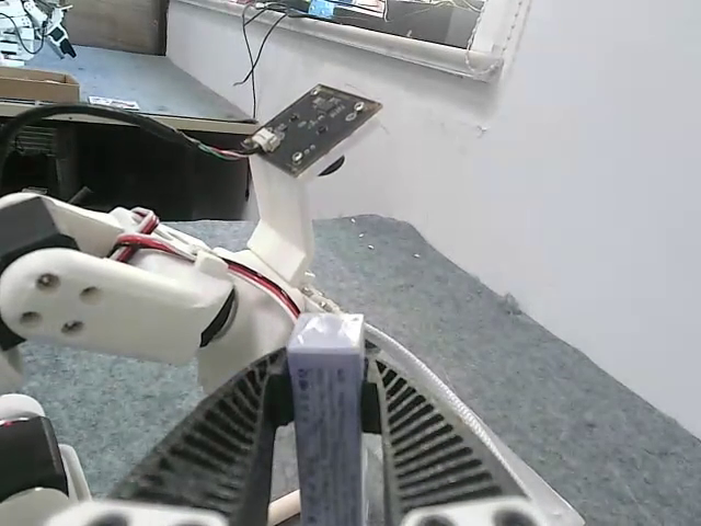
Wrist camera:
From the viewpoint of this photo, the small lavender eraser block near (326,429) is 12.1 cm away.
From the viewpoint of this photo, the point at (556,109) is 54.1 cm away.
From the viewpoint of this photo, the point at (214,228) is 62.0 cm away.
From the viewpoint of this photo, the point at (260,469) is 9.3 cm away.
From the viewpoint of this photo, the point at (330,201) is 95.0 cm away.
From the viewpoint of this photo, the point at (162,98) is 126.6 cm away.
